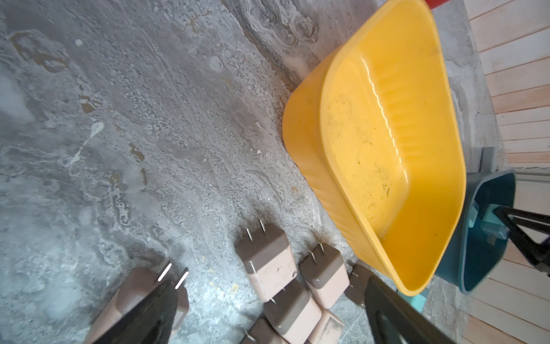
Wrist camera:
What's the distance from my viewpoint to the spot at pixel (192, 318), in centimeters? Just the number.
15.3
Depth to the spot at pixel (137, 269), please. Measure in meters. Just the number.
0.126
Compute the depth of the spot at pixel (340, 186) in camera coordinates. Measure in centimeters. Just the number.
12.8
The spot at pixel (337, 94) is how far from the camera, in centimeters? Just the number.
20.0
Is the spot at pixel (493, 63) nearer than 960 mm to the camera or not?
yes
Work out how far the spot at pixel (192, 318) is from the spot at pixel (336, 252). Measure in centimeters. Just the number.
13.8
